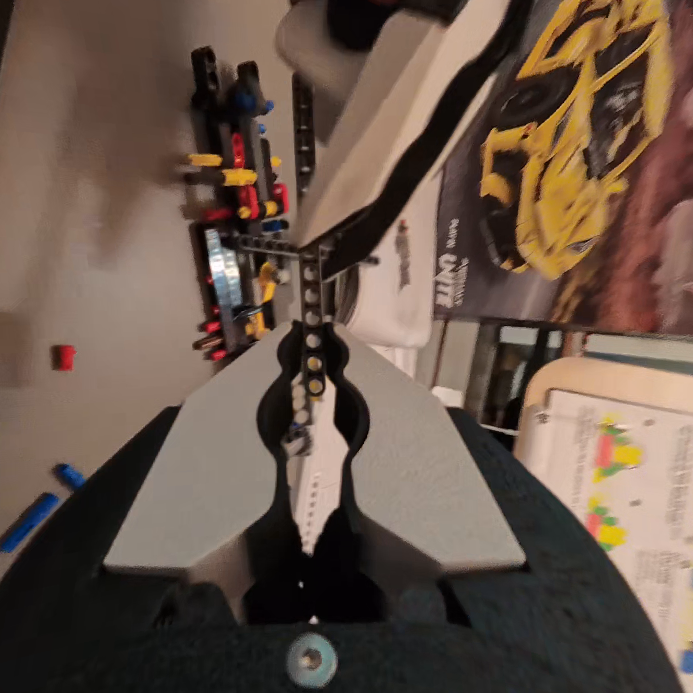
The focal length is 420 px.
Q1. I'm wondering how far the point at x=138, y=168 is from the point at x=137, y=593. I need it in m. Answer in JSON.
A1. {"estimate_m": 0.179}

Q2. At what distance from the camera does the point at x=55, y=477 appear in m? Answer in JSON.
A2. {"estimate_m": 0.162}

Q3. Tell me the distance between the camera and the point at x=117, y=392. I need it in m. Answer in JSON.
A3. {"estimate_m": 0.183}

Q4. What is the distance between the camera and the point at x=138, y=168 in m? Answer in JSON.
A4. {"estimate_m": 0.181}

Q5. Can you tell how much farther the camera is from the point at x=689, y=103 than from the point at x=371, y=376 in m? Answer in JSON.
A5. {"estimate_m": 0.286}

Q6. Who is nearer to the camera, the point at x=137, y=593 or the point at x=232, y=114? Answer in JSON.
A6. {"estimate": "point at x=137, y=593"}

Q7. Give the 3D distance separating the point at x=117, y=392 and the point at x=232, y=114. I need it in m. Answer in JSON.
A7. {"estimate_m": 0.141}

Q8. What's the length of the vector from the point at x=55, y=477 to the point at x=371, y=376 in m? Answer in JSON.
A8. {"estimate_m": 0.146}

